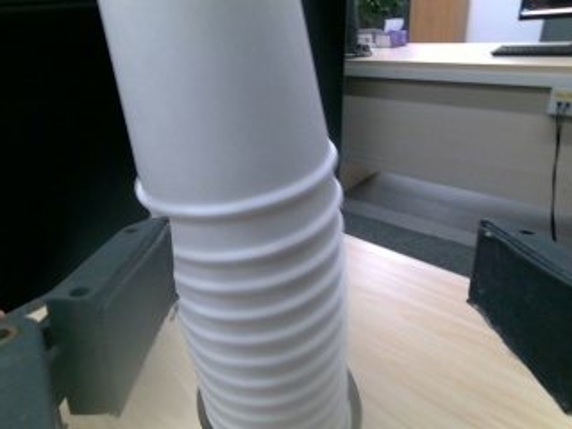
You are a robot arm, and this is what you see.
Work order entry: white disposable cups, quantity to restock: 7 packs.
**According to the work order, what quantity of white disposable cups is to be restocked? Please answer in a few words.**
7 packs

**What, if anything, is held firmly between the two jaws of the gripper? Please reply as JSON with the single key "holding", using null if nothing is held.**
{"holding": null}

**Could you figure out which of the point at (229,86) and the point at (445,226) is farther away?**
The point at (445,226)

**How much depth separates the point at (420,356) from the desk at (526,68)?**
866mm

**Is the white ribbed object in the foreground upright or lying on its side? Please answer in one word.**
Upright

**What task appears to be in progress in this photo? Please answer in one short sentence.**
The gripper appears to be positioned around what looks like a stack of white cups, possibly in order to grasp it.

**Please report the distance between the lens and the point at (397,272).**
528mm

